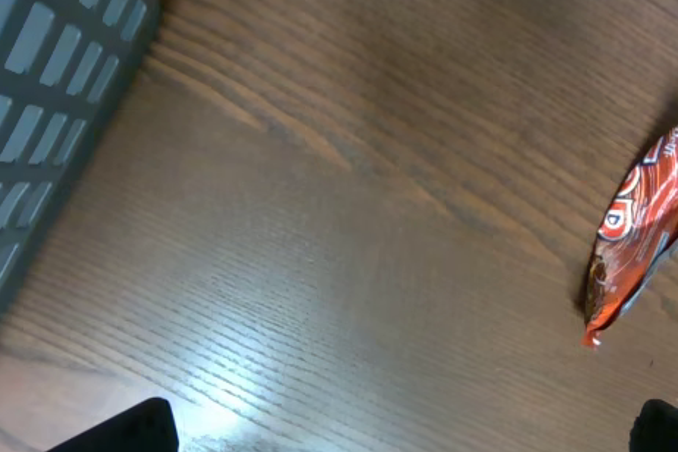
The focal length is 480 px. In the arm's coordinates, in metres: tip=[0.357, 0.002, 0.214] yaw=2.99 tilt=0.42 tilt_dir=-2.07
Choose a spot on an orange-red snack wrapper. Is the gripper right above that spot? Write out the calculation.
Orange-red snack wrapper: at (661, 206)
Spot straight below the gripper: (350, 286)
Gap right in the picture ≈ 0.203 m
Gap up in the picture ≈ 0.055 m
Picture right, in the arm's axes = (cos(yaw), sin(yaw)) = (cos(2.99), sin(2.99)) = (-0.989, 0.151)
Picture up, in the arm's axes = (-sin(yaw), cos(yaw)) = (-0.151, -0.989)
Move = gap right × picture right + gap up × picture up = 0.203 × (-0.989, 0.151) + 0.055 × (-0.151, -0.989) = (-0.209, -0.024) m
Goal = tip + move = (0.357, 0.002) + (-0.209, -0.024) = (0.148, -0.022) m
Distance to move = √((-0.209)² + (-0.024)²) = 0.210 m
Lined up (within 0.02 m)? 0.210 ≥ 0.02, so no
